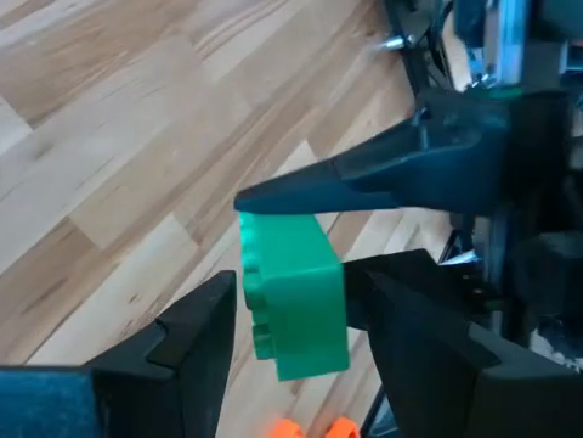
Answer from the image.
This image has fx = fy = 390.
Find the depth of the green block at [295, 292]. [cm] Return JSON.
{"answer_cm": 9.5}

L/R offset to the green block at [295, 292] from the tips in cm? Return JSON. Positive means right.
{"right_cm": -0.4}

